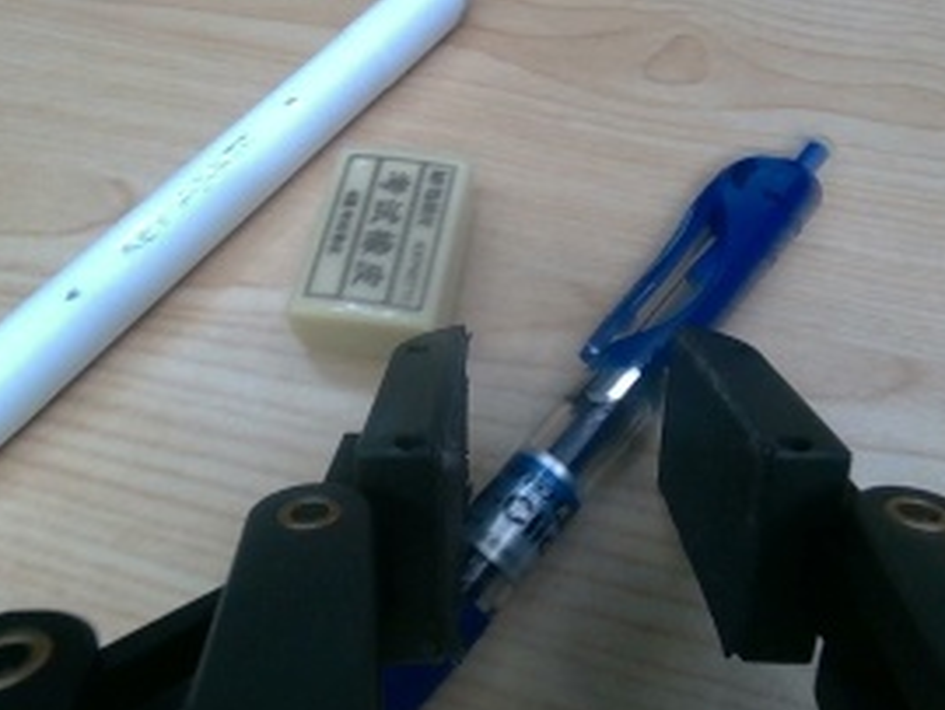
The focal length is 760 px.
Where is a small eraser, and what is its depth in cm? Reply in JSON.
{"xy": [383, 271], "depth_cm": 11.3}
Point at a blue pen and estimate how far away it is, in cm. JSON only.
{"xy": [747, 211], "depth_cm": 10.3}
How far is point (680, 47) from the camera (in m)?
0.150
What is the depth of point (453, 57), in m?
0.150
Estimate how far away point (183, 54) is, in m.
0.153
